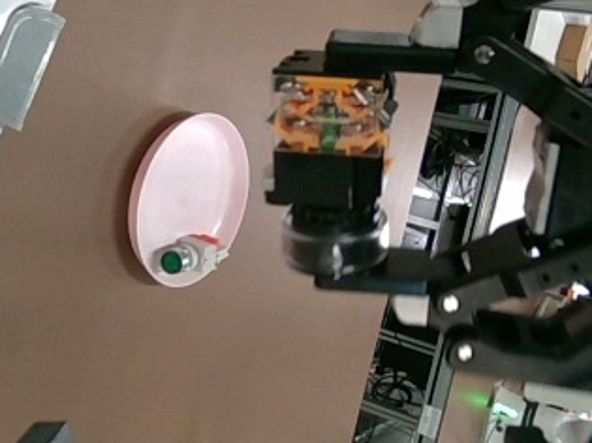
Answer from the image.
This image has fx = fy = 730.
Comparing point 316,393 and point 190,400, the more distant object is point 316,393.
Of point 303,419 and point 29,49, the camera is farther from point 303,419.
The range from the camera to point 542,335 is 261 mm.
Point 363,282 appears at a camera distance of 260 mm.
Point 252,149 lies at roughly 853 mm from the camera.
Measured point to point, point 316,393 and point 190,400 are 355 mm apart.
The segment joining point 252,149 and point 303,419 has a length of 504 mm.
